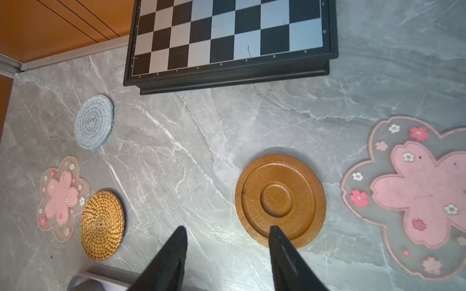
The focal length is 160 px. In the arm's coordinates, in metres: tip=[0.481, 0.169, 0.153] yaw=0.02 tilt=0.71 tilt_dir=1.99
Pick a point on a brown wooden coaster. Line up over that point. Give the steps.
Brown wooden coaster: at (279, 194)
Going straight down, the gripper lands at: (256, 199)
Error right in the picture ≈ 0.028 m
Error up in the picture ≈ 0.005 m
Picture right, in the arm's axes = (cos(yaw), sin(yaw)) = (cos(0.02), sin(0.02)) = (1.000, 0.020)
Picture up, in the arm's axes = (-sin(yaw), cos(yaw)) = (-0.020, 1.000)
Move = error right × picture right + error up × picture up = 0.028 × (1.000, 0.020) + 0.005 × (-0.020, 1.000) = (0.028, 0.006) m
New position = tip + move = (0.481, 0.169) + (0.028, 0.006) = (0.509, 0.175) m
Distance to move = √(0.028² + 0.006²) = 0.029 m
Lined up before moving (within 0.02 m)? 0.029 ≥ 0.02, so no
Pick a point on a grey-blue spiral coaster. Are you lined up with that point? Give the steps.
Grey-blue spiral coaster: at (94, 118)
Going straight down, the gripper lands at: (256, 199)
Error right in the picture ≈ -0.321 m
Error up in the picture ≈ 0.136 m
Picture right, in the arm's axes = (cos(yaw), sin(yaw)) = (cos(0.02), sin(0.02)) = (1.000, 0.020)
Picture up, in the arm's axes = (-sin(yaw), cos(yaw)) = (-0.020, 1.000)
Move = error right × picture right + error up × picture up = -0.321 × (1.000, 0.020) + 0.136 × (-0.020, 1.000) = (-0.324, 0.130) m
New position = tip + move = (0.481, 0.169) + (-0.324, 0.130) = (0.157, 0.299) m
Distance to move = √((-0.324)² + 0.130²) = 0.349 m
Lined up (within 0.02 m)? 0.349 ≥ 0.02, so no
